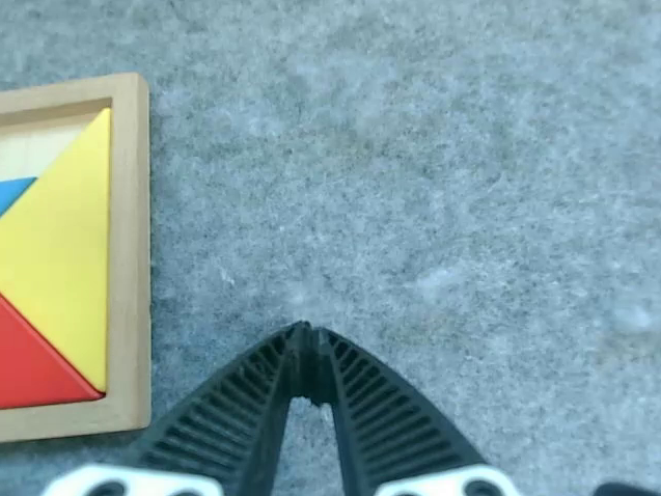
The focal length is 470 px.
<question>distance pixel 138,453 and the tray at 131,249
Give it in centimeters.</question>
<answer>8.4 cm.</answer>
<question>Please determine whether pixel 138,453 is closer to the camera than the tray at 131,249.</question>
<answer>Yes.</answer>
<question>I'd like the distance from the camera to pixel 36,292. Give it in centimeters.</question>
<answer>15.0 cm.</answer>
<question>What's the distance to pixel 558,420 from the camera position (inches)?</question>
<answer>5.2 in.</answer>
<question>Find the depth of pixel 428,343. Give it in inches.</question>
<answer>5.6 in.</answer>
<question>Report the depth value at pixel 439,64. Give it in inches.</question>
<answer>6.4 in.</answer>
